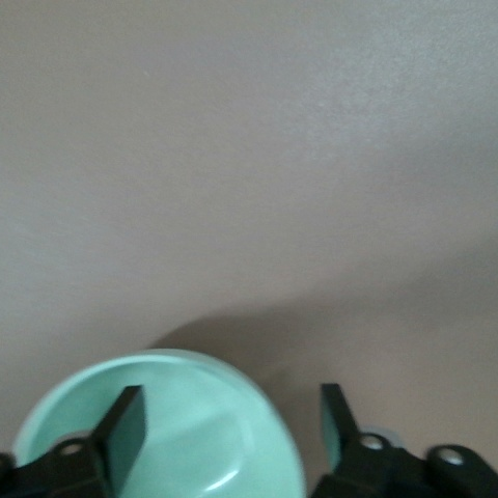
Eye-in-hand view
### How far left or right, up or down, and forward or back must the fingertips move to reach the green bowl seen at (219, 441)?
left by 1.0 centimeters / down by 4.7 centimeters / forward by 4.4 centimeters

